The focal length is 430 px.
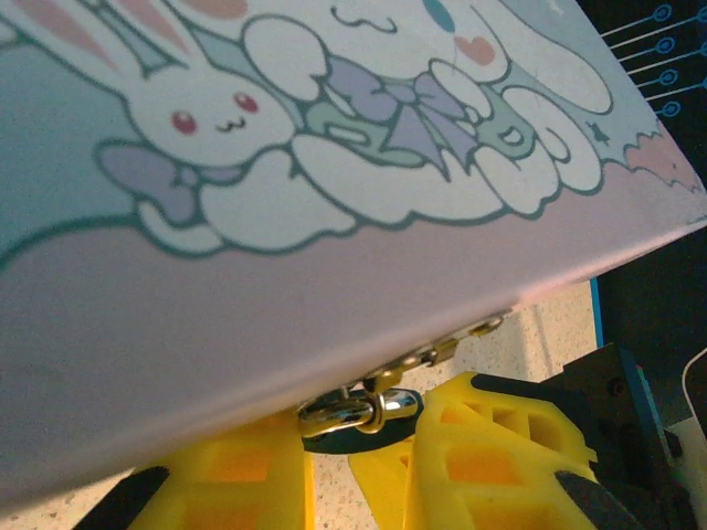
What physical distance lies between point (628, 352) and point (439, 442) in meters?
0.120

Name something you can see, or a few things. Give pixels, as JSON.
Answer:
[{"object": "pastel cartoon tin", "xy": [331, 166]}]

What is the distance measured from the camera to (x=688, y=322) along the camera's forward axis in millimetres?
518

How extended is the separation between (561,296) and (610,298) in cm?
18.1

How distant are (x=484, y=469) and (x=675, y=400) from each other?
620 millimetres

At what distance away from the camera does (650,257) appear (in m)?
0.537

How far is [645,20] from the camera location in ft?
1.675

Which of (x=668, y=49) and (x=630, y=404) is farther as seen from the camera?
(x=668, y=49)

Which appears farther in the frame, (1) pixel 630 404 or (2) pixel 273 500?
(1) pixel 630 404

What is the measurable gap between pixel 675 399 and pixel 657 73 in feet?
1.318

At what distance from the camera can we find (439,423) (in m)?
0.077

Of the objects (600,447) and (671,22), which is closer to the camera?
(600,447)

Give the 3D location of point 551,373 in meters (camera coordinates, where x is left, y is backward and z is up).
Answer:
(-0.190, -0.411, -0.105)

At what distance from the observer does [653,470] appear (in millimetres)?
127

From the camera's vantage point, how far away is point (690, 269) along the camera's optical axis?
511mm

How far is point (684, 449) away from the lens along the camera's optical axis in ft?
0.472

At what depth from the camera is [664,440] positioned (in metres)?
0.140

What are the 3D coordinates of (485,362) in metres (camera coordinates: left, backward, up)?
(-0.097, -0.315, -0.072)
